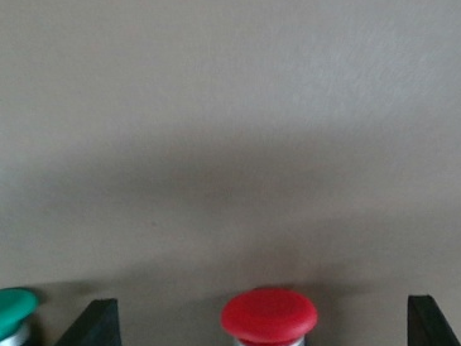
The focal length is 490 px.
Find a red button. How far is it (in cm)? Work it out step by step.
Position in the image: (269, 318)
Endpoints: (221, 319), (316, 319)
Apparent size = 316 - 221 = 95 px
Actual size ≈ 3.8 cm
Depth = focal length × actual size / apparent size = 490 × 3.8 / 95 = 19.6 cm
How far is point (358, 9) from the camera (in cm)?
21.3
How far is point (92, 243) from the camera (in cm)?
21.6
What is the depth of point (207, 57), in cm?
21.3
